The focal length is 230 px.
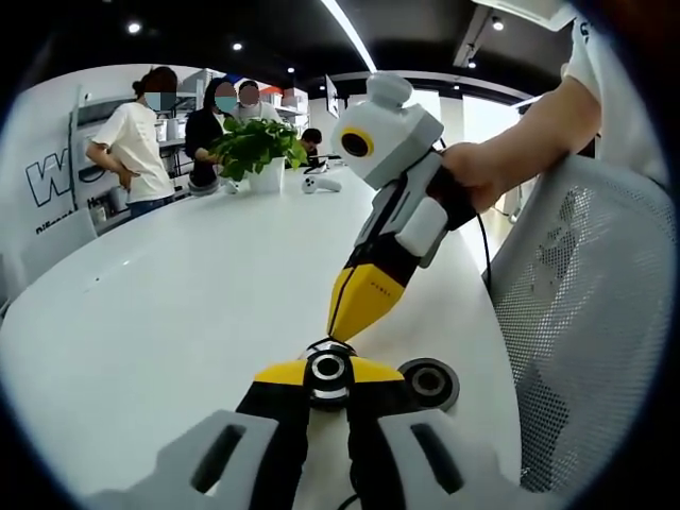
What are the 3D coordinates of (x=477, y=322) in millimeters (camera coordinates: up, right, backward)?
(-58, 129, -168)

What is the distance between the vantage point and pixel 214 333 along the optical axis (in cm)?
16.9

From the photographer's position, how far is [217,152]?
0.63 m

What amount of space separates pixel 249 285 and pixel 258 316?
0.06 meters

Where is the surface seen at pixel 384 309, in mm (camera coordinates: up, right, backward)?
(-29, 27, -122)

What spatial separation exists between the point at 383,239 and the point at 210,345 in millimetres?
158

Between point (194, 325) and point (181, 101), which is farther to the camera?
point (181, 101)

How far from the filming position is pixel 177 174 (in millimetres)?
2123

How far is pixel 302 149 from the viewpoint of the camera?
72.9 centimetres

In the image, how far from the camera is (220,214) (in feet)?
1.80

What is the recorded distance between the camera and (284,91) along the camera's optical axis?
3.79 meters

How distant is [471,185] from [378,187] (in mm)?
81

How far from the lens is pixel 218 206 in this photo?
2.105 ft

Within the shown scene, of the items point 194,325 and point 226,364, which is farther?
point 194,325

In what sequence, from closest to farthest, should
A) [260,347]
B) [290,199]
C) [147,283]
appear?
[260,347], [147,283], [290,199]

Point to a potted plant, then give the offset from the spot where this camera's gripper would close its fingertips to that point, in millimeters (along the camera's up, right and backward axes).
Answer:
(253, 149), offset (432, -283, -548)

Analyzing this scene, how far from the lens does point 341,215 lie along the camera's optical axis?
46.9 centimetres

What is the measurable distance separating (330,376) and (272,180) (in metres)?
0.77

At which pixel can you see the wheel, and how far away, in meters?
[327,368], 0.108 meters
